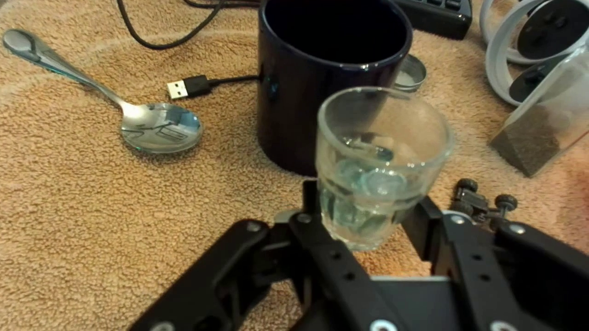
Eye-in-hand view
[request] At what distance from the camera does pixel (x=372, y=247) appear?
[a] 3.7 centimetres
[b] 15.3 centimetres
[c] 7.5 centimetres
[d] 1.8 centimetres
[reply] [b]
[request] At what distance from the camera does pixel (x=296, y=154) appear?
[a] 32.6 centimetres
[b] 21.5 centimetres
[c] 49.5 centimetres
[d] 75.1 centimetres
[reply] [b]
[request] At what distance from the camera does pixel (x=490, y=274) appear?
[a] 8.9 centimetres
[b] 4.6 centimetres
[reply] [a]
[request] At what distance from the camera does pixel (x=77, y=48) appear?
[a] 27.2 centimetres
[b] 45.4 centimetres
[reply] [a]
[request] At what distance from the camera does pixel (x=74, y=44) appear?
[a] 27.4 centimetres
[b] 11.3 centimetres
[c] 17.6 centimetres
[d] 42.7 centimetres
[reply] [a]
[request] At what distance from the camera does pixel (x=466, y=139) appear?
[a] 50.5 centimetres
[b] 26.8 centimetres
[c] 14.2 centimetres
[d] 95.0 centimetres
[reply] [b]
